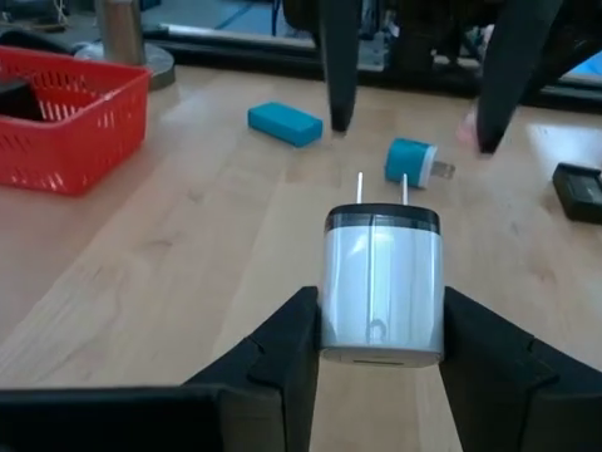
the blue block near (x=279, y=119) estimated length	0.068 m.
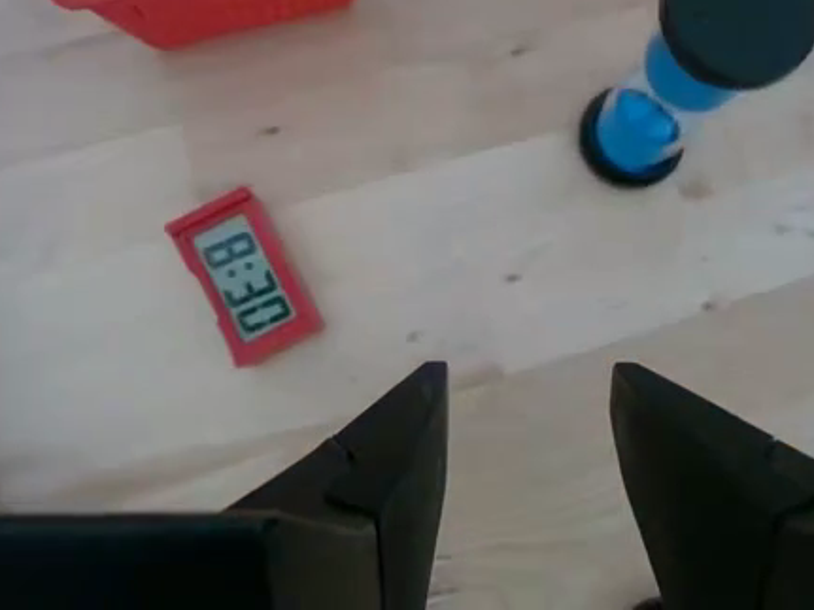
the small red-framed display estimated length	0.065 m.
